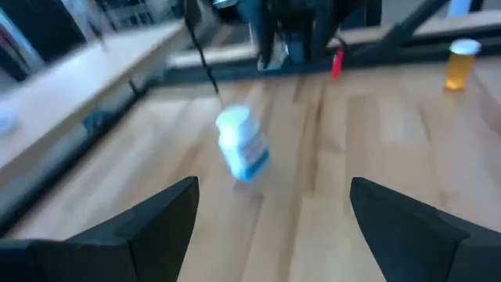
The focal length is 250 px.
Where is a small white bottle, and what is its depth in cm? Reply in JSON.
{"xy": [243, 140], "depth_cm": 28.3}
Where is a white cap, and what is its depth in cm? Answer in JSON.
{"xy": [465, 47], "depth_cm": 31.3}
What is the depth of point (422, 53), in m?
0.406
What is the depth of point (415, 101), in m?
0.350
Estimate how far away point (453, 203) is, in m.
0.235
